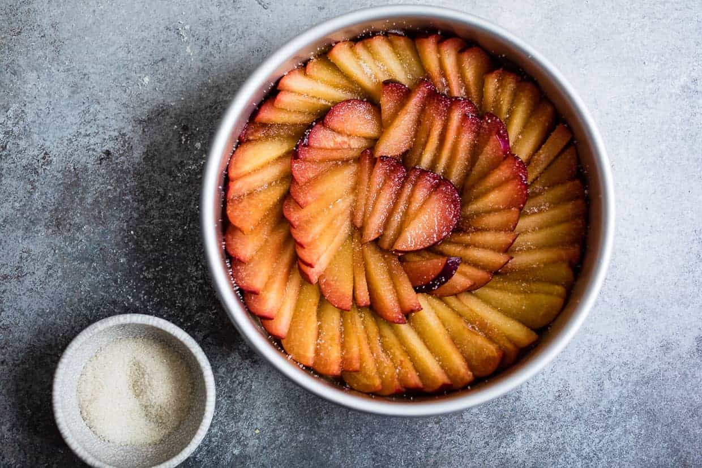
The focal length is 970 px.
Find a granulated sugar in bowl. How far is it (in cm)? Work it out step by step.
Position in the image: (135, 391)
Opposite edges: (81, 409), (190, 373)
Size in the image = sqrt((190 - 81)^2 + (409 - 373)^2) = 115 px
Real size ≈ 7.1 cm
Distance from the camera = focal length * real size / size in the image = 970 * 7.1 / 115 = 59.9 cm
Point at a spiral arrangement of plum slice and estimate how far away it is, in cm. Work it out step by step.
Position in the image: (404, 213)
Opposite edges: (230, 168), (578, 261)
Size in the image = sqrt((578 - 230)^2 + (261 - 168)^2) = 360 px
Real size ≈ 20.8 cm
Distance from the camera = focal length * real size / size in the image = 970 * 20.8 / 360 = 56.0 cm
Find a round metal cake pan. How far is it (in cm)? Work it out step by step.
Position in the image: (493, 44)
Opposite edges: (223, 117), (602, 278)
Size in the image = sqrt((602 - 223)^2 + (278 - 117)^2) = 412 px
Real size ≈ 23.4 cm
Distance from the camera = focal length * real size / size in the image = 970 * 23.4 / 412 = 55.1 cm
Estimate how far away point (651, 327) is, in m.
0.629
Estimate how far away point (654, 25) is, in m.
0.627
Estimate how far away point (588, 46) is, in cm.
62.4
